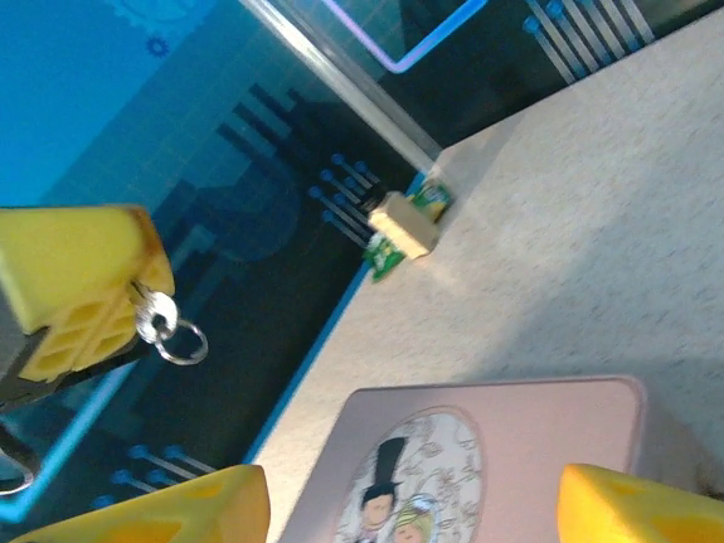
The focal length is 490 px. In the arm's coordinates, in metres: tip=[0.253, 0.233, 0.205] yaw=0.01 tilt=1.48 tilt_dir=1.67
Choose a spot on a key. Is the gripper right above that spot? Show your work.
Key: at (155, 316)
Going straight down, the gripper lands: below the image
Error right in the image ~ -0.054 m
Error up in the image ~ 0.061 m
Image right, in the arm's axes = (cos(yaw), sin(yaw)) = (cos(0.01), sin(0.01)) = (1.000, 0.010)
Image up, in the arm's axes = (-sin(yaw), cos(yaw)) = (-0.010, 1.000)
Move = error right * image right + error up * image up = -0.054 * (1.000, 0.010) + 0.061 * (-0.010, 1.000) = (-0.055, 0.060) m
Target = tip + move = (0.253, 0.233) + (-0.055, 0.060) = (0.198, 0.293) m
Length of the move = sqrt((-0.055)**2 + 0.060**2) = 0.081 m
Lined up (within 0.02 m)? 0.081 >= 0.02, so no
